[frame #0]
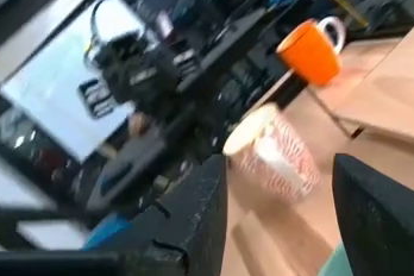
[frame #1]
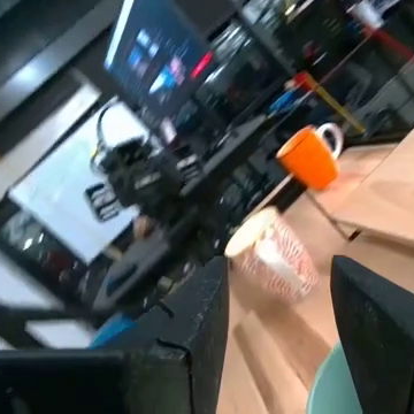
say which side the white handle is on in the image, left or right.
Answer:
Right.
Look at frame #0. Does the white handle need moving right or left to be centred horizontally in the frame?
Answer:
Left.
